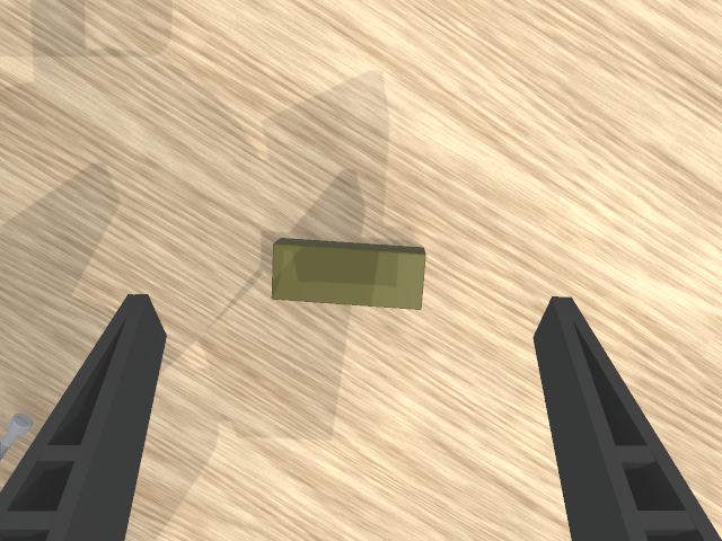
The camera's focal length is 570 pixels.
1. What's the camera's distance to the block seen at 348,273 in cm?
around 18.7 centimetres
2. How far from the camera would you say the bolt seen at 15,429 is in cm?
around 21.3 centimetres
3. Depth estimate for the surface at 120,121, please. Report lengths in cm.
around 19.5 centimetres
4. In three-dimensional space, how far apart are the bolt seen at 15,429 and the block seen at 348,273 in cm?
around 14.0 centimetres
5. Can you tell if the surface at 120,179 is more than 30 centimetres away from the camera? Yes or no?
no
6. How far away from the viewer does the surface at 124,59 sit in cm?
around 19.1 centimetres
